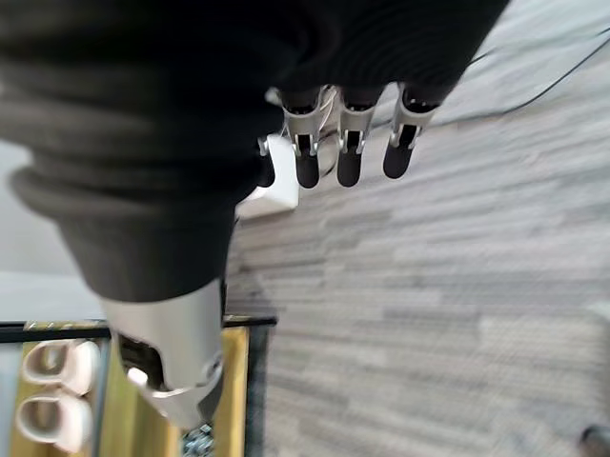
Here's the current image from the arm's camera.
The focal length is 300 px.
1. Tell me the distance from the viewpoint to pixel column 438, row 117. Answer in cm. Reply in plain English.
Maybe 69.6cm.
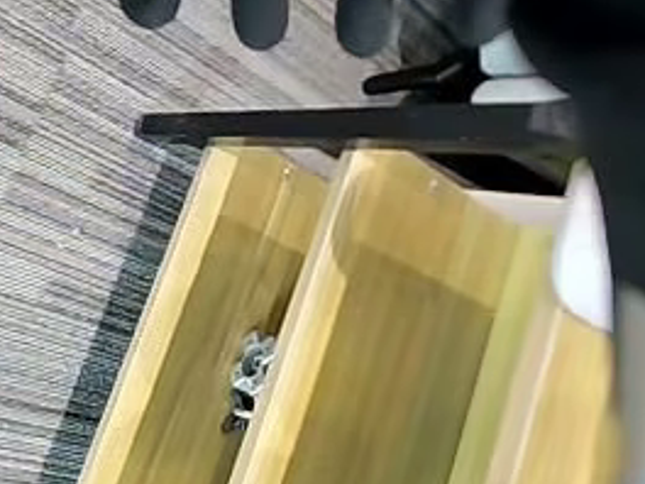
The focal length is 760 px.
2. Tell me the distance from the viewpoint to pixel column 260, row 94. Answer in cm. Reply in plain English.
Maybe 81.3cm.
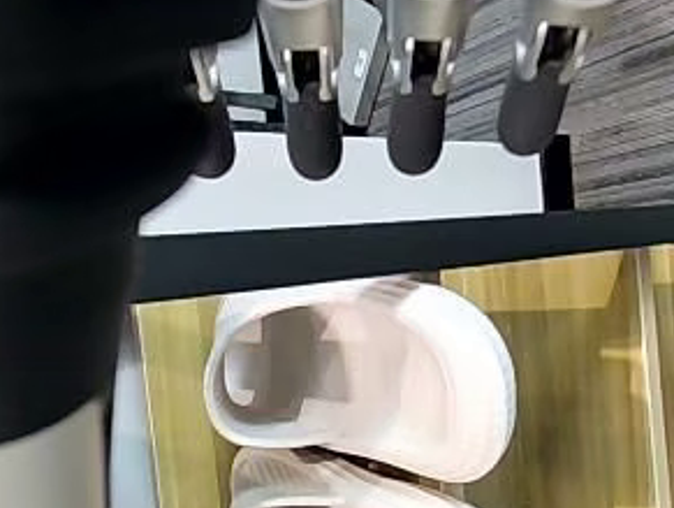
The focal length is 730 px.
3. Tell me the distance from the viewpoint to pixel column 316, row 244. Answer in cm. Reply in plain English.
Maybe 30.4cm.
